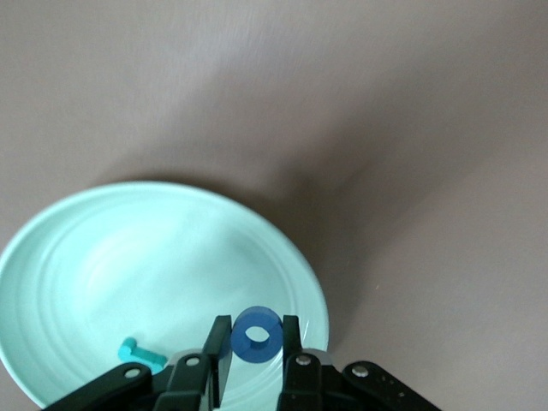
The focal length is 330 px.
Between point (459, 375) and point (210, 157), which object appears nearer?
point (210, 157)

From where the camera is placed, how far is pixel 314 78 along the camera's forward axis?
17.6 centimetres

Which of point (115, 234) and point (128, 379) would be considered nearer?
point (128, 379)

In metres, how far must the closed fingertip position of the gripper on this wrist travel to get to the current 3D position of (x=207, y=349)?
0.041

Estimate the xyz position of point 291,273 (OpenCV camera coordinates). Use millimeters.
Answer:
(9, 38, 197)

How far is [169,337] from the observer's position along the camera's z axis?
0.733 feet

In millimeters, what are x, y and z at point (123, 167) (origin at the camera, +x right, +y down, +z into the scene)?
(-87, -24, 187)

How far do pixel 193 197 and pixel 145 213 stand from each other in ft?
0.116

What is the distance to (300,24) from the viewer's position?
167 mm

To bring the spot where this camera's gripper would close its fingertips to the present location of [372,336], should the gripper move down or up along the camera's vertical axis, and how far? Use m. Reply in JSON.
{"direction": "down", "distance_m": 0.029}

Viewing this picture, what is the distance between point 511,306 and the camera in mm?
234

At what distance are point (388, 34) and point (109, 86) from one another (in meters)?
0.148

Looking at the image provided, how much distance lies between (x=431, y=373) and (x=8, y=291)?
0.289 m

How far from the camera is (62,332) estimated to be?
0.215 meters

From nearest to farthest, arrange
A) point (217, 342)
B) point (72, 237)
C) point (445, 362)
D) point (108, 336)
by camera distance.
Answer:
point (217, 342) → point (72, 237) → point (108, 336) → point (445, 362)

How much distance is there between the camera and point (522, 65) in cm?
17.9

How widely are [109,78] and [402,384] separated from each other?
190mm

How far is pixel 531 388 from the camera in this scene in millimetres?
261

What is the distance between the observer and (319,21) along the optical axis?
0.167 metres

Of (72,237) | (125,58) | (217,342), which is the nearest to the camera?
(217,342)

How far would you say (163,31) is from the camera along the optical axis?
0.165 meters

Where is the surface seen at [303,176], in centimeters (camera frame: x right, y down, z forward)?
(1.6, -1.9, 19.4)

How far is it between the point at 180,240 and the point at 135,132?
6.6cm

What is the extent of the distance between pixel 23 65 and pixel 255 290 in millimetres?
176

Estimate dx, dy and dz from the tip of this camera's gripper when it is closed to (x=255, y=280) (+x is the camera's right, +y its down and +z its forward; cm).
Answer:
(-0.3, -1.8, 4.4)

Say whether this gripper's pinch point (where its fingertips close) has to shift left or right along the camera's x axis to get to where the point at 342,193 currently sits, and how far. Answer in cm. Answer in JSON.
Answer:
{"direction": "right", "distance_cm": 4.9}
